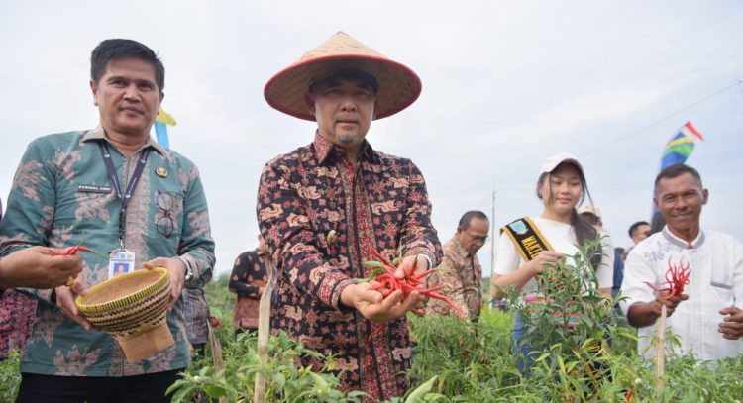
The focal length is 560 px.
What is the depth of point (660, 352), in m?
1.526
